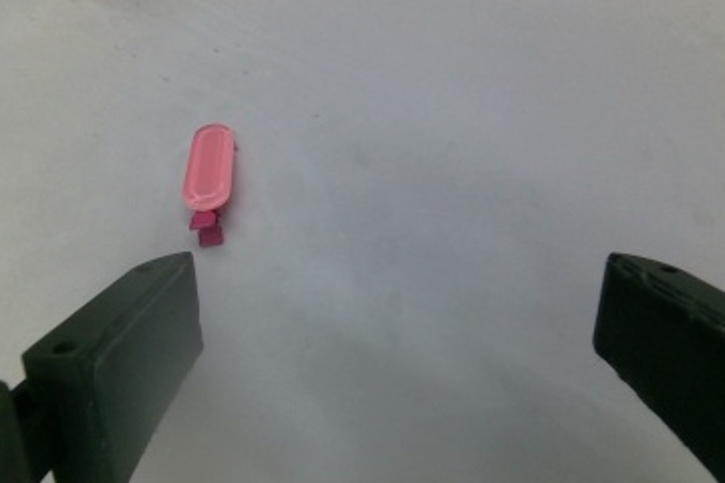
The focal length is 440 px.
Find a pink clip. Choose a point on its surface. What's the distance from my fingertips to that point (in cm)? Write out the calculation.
Where the fingertips would meet: at (390, 266), depth: about 11.2 cm
Pink clip: at (206, 192), depth: about 14.5 cm
Ahead = object depth - fingertip depth = 14.5 - 11.2 = 3.3 cm
Right of the fingertips: about -5.8 cm
Down from the fingertips: about -2.3 cm
Total distance = sqrt(ahead^2 + right^2 + down^2) = sqrt(3.3^2 + (-5.8)^2 + (-2.3)^2) = 7.1 cm
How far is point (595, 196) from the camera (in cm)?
15.8
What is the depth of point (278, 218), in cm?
15.2
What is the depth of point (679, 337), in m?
0.072
